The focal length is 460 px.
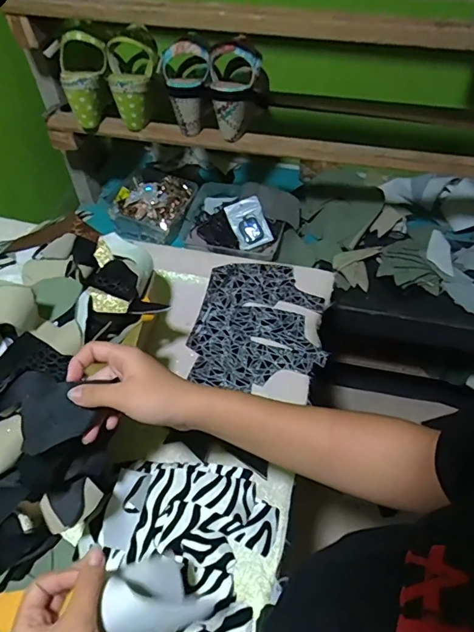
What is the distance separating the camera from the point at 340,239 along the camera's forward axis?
0.93 metres

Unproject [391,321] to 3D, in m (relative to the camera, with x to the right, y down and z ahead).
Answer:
(0.288, 0.011, 0.852)

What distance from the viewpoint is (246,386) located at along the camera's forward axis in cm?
63.7

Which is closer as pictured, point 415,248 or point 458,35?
point 458,35

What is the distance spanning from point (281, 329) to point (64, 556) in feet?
1.31

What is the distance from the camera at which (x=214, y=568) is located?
494 millimetres

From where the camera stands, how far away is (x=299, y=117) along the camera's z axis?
0.94 meters

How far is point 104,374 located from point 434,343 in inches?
27.62

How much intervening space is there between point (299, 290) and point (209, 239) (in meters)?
0.26

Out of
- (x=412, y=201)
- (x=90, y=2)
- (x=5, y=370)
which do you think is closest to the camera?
(x=5, y=370)

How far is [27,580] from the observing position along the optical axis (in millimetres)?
496

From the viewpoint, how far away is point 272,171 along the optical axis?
3.592 feet

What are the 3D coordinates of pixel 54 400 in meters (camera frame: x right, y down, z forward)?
(-0.152, 0.070, 0.380)

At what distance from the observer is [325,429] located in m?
0.38

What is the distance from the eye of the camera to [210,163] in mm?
1094

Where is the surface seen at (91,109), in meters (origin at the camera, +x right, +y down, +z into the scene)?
(-0.239, -0.339, 0.747)

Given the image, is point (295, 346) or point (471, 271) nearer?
point (295, 346)

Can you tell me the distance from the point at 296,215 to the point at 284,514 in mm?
630

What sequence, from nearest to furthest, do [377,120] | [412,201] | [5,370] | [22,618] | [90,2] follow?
[22,618], [5,370], [90,2], [377,120], [412,201]

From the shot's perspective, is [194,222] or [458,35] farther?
[194,222]

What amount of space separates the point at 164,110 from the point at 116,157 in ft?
1.33

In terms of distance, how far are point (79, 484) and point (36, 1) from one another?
641mm

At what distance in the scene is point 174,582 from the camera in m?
0.42
